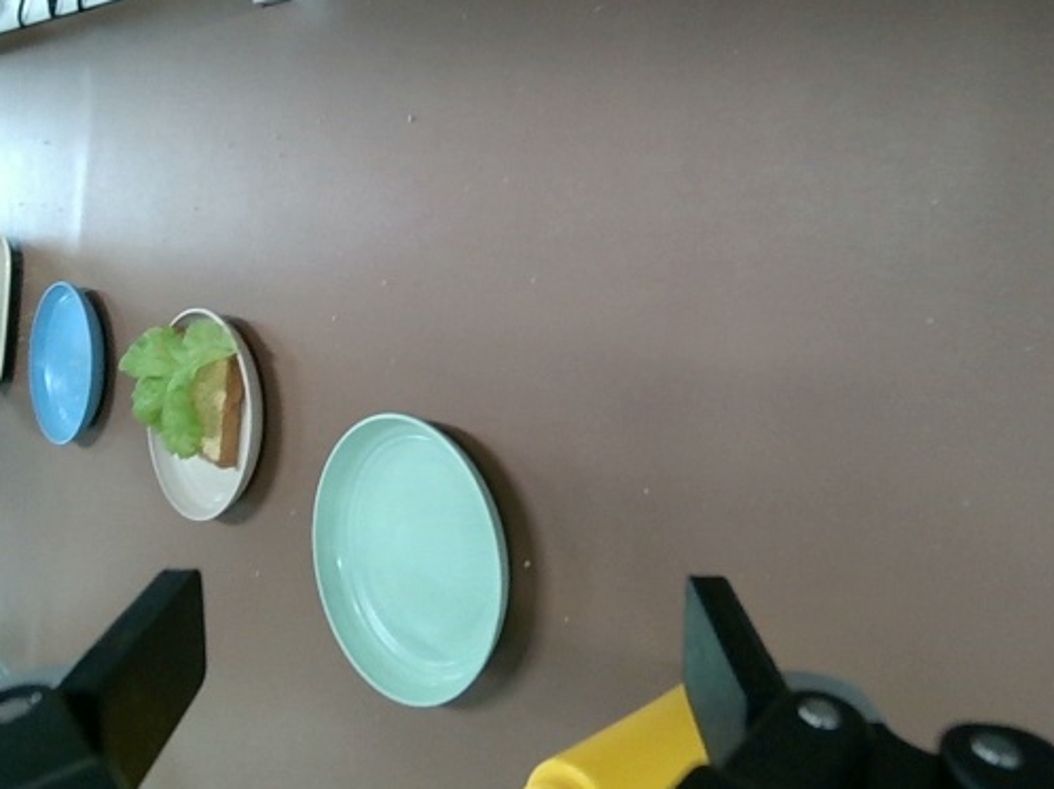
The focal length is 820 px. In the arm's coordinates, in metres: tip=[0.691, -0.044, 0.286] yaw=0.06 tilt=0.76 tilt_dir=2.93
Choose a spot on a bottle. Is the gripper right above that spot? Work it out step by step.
Bottle: pixel (640, 756)
Spot straight below the gripper: (901, 448)
Gap right in the image: about -0.082 m
Gap up in the image: about -0.126 m
Image right, in the arm's axes = (cos(yaw), sin(yaw)) = (cos(0.06), sin(0.06)) = (0.998, 0.060)
Image up, in the arm's axes = (-sin(yaw), cos(yaw)) = (-0.060, 0.998)
Move = gap right * image right + gap up * image up = -0.082 * (0.998, 0.060) + (-0.126) * (-0.060, 0.998) = (-0.074, -0.131) m
Target = tip + move = (0.691, -0.044) + (-0.074, -0.131) = (0.617, -0.175) m
Length of the move = sqrt((-0.074)^2 + (-0.131)^2) = 0.150 m
Lined up (within 0.02 m)? 0.150 >= 0.02, so no
